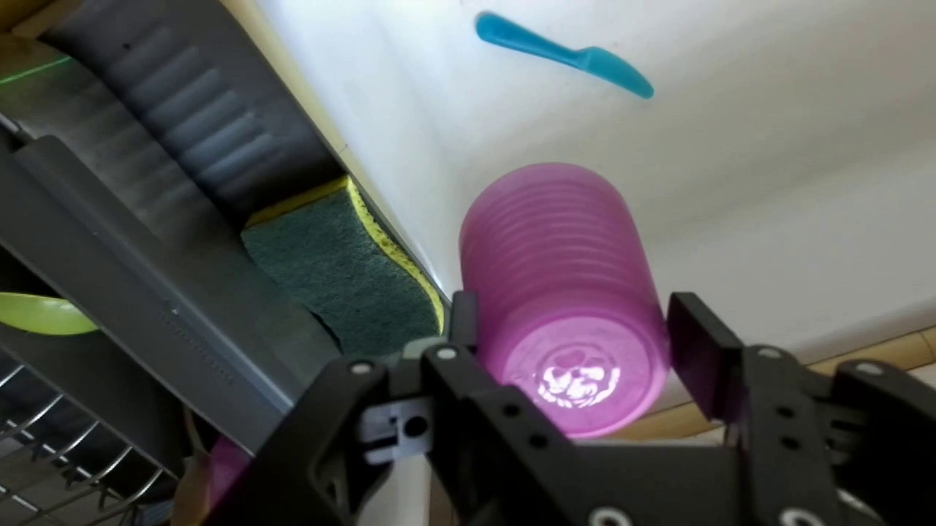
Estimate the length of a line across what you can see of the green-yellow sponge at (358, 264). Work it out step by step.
Actual span ≈ 6.8 cm
Edge pixels: (305, 305), (391, 239)
Span in the image = √((391 − 305)² + (305 − 239)²) = 108 px
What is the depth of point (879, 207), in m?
0.557
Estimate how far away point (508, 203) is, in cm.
18.1
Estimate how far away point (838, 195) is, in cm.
55.1
